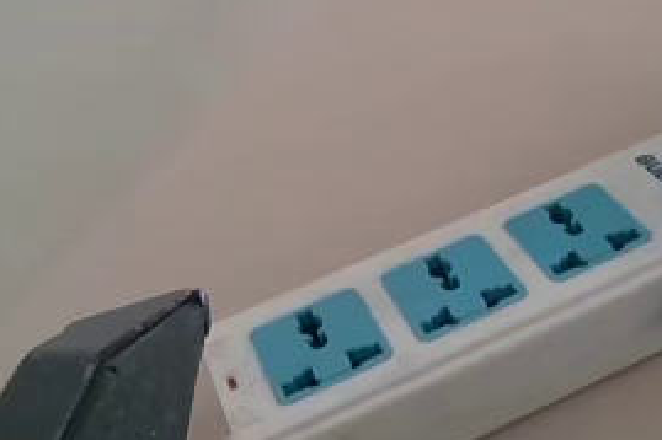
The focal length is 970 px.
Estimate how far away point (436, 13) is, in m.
0.486
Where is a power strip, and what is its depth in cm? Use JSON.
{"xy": [358, 377], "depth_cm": 26.3}
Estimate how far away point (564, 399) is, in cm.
28.5
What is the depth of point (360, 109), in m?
0.426
